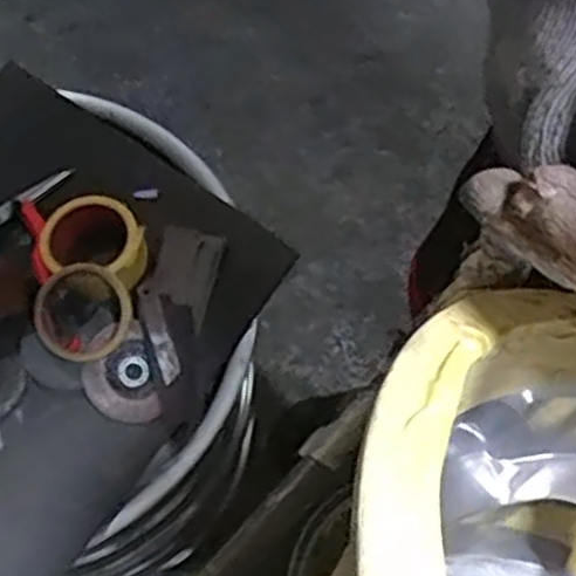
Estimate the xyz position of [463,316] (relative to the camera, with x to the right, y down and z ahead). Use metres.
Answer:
(0.062, 0.010, 0.294)

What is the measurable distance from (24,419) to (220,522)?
40.7 centimetres

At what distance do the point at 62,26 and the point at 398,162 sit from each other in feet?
1.826

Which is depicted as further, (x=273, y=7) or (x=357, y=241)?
(x=273, y=7)

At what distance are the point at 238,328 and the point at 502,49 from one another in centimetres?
52.5

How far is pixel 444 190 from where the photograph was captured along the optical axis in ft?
4.165

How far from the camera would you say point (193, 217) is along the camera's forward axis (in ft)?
2.614

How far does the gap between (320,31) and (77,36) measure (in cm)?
40.1

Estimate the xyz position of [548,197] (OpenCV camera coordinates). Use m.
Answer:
(0.075, -0.026, 0.237)

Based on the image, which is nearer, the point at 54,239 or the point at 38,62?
the point at 54,239

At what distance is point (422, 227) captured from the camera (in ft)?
4.136

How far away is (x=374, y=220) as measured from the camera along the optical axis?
1.269 meters

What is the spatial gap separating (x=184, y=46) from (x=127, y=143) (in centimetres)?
54.0

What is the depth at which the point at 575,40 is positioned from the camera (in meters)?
0.241

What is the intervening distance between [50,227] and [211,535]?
0.487m

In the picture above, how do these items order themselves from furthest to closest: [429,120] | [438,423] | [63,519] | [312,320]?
[429,120]
[312,320]
[63,519]
[438,423]

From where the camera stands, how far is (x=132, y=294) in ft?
2.510

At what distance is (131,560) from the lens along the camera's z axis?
2.789 ft

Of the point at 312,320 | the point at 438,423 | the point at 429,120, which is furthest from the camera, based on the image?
the point at 429,120

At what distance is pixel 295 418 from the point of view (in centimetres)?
111.8

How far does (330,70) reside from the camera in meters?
1.355

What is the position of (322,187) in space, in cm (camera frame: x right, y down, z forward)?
(5.4, -15.6, 128.3)

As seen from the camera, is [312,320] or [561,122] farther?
[312,320]
